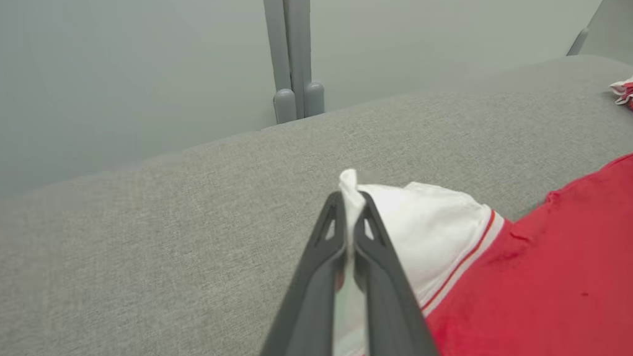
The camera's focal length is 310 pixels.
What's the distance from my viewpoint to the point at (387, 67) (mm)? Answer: 669 mm
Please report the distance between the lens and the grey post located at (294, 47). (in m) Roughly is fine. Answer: 0.56 m
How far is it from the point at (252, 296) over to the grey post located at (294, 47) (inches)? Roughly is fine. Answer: 19 in
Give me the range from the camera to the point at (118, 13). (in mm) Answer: 422 mm
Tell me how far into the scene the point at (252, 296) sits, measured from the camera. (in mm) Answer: 196 mm
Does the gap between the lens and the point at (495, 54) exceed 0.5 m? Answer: Yes
